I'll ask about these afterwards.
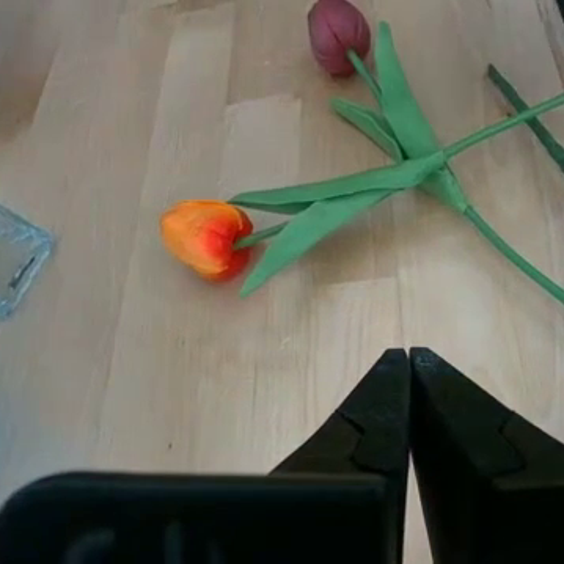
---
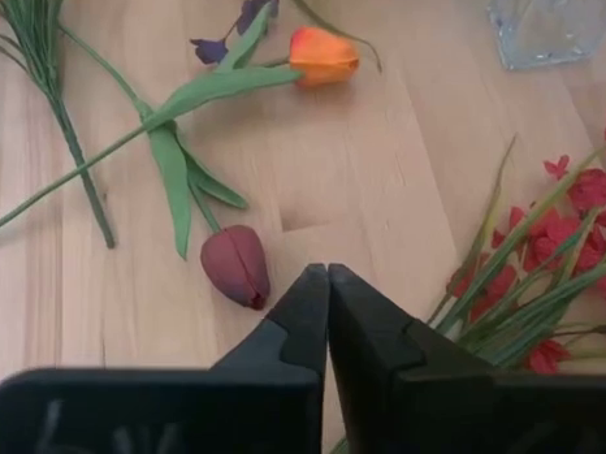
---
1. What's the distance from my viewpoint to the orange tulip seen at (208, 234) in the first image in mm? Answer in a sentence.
The depth is 231 mm.
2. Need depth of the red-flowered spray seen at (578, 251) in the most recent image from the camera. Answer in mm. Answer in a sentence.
The camera is 206 mm from the red-flowered spray seen at (578, 251) in the most recent image.
